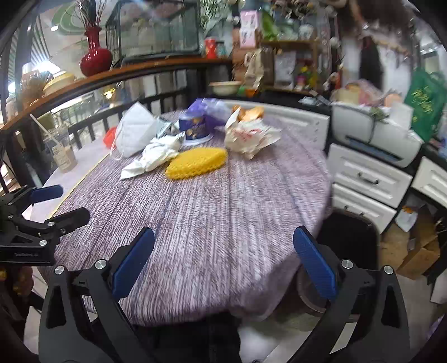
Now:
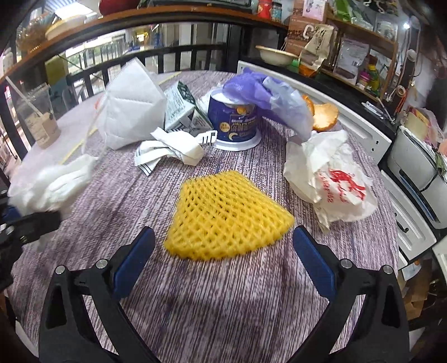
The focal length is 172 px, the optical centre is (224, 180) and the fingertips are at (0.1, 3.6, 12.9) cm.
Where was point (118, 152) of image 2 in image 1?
[129, 159]
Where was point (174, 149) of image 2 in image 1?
[164, 145]
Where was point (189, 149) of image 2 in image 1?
[172, 142]
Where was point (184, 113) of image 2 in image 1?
[166, 127]
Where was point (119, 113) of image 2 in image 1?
[130, 133]
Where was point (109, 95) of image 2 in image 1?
[123, 124]
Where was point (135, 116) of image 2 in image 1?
[140, 134]
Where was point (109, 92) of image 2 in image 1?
[123, 122]
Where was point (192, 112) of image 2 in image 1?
[170, 126]
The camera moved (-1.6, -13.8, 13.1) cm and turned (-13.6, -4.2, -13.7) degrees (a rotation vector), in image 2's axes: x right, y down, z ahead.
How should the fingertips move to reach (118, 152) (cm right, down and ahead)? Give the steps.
In image 1: (129, 159)
Lens distortion: too large to triangulate
Depth ~ 20.3 cm
Right of the camera ~ -14.7 cm
Down from the camera ~ -3.9 cm
Offset = (right, down, depth) - fingertips = (-14.7, -3.9, 20.3) - (0.1, 3.6, 12.9) = (-14.8, -7.5, 7.4) cm
Would the fingertips close on that exact spot? no
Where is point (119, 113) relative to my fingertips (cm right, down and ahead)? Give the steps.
In image 1: (130, 133)
Lens distortion: too large to triangulate
Depth ~ 16.8 cm
Right of the camera ~ -12.7 cm
Down from the camera ~ -8.1 cm
Offset = (right, down, depth) - fingertips = (-12.7, -8.1, 16.8) - (0.1, 3.6, 12.9) = (-12.8, -11.7, 3.9) cm
Would the fingertips close on that exact spot? no
